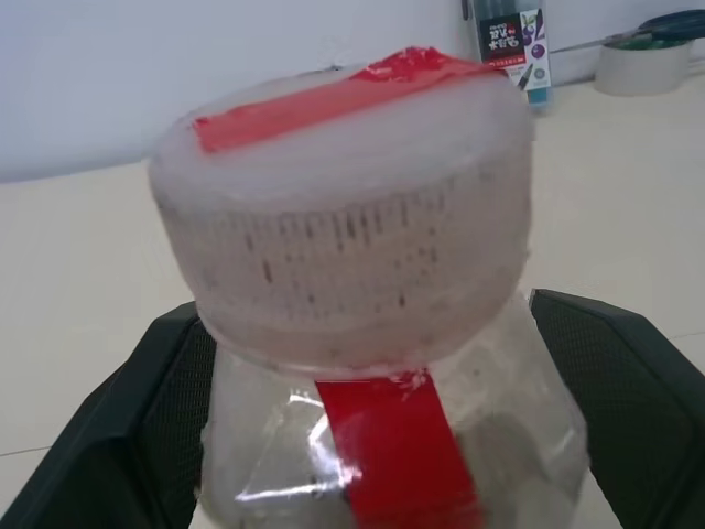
Measured from the camera, the closer of the surface at (136,396) and the surface at (604,43) is the surface at (136,396).
Measured from the camera, the closer of the surface at (684,40) and the surface at (497,420) is the surface at (497,420).
The picture puts the surface at (545,82) at a depth of 43.6 cm.
In the real scene, the surface at (684,40) and the surface at (501,20) are separated by 20.3 cm, point to point.
From the viewpoint of this photo, the surface at (501,20) is 42.8 cm away.
Along the camera's viewing axis, the surface at (618,77) is 46.4 cm out.
